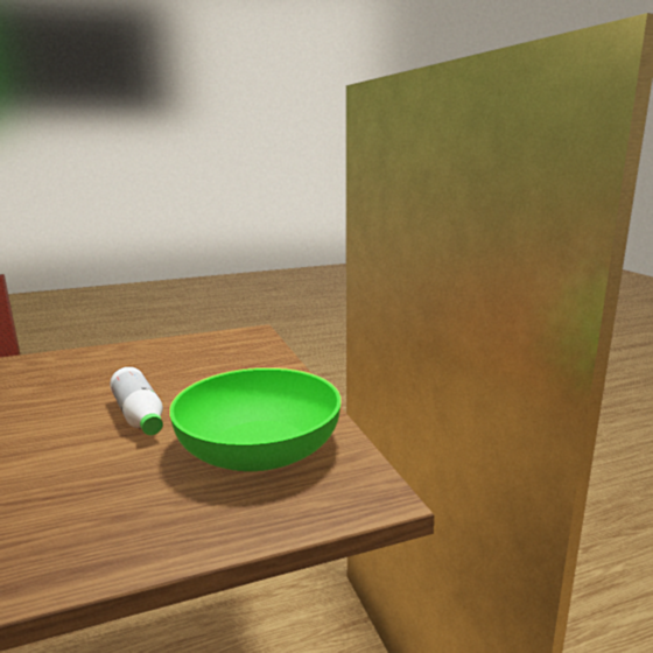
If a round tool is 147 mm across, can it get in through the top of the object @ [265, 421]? yes
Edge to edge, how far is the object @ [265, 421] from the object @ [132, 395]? 29 mm
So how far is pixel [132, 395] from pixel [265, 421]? 204 mm
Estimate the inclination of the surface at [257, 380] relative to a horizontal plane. 79°
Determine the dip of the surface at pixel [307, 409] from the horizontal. 43°
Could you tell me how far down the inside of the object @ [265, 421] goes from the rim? 67 mm
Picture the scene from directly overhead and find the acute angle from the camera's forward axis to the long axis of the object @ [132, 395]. 30°
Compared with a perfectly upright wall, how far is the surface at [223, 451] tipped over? 7°
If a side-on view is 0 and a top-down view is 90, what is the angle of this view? 18°
